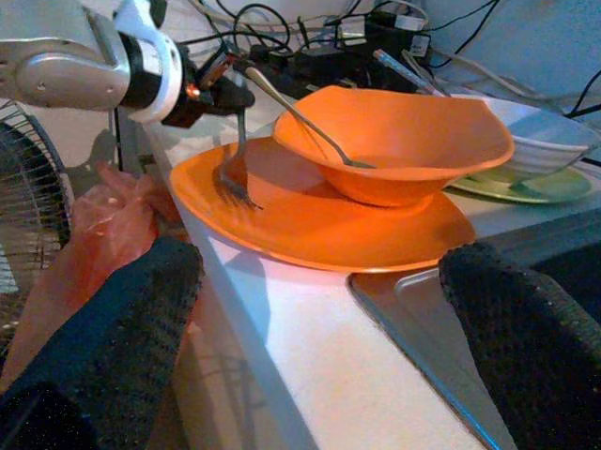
| distance to the spot at (559,89) minus distance to the spot at (495,394) | 44.5 centimeters |
| distance to the spot at (528,176) minus distance to the spot at (448,429) | 18.8 centimeters |
| distance to the spot at (587,249) minus distance to the spot at (512,319) | 25.3 centimeters |
| camera depth of the spot at (490,44) | 60.5 centimeters |
| est. distance the spot at (448,429) to the spot at (490,44) | 62.9 centimeters |
